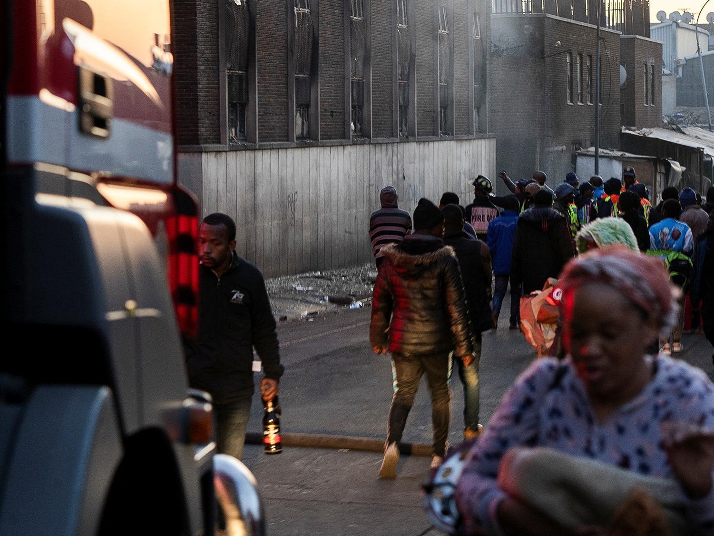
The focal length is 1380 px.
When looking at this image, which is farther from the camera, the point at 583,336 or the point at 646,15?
the point at 646,15

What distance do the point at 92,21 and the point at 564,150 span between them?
4590 centimetres

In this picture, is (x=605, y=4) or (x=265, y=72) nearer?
(x=265, y=72)

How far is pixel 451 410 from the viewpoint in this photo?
11445 millimetres

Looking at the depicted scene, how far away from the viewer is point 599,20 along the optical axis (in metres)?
40.1

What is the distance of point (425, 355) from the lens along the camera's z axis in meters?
8.94

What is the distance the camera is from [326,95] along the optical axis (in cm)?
2910

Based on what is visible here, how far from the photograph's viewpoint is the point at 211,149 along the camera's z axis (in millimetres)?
24261

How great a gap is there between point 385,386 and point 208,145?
11.7m

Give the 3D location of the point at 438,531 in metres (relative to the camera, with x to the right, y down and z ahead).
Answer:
(0.46, 1.48, 7.72)

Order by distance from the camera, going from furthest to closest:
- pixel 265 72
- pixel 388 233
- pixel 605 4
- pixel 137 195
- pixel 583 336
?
pixel 605 4, pixel 265 72, pixel 388 233, pixel 137 195, pixel 583 336

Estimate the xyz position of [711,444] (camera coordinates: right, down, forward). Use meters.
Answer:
(0.69, 0.34, 2.65)

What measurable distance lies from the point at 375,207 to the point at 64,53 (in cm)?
2824

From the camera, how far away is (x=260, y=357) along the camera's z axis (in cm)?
737

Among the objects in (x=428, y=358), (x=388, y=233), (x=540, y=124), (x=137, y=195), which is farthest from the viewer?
(x=540, y=124)

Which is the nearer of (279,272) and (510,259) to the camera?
(510,259)

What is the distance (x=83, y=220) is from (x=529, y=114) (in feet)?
149

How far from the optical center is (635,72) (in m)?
59.1

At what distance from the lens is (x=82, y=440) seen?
2672mm

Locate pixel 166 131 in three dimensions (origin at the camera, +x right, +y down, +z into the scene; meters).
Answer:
(-0.58, -0.42, 4.22)

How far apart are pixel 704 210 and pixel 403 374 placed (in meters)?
10.0

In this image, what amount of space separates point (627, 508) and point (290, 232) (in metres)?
24.5

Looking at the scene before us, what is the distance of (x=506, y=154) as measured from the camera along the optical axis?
47810 millimetres
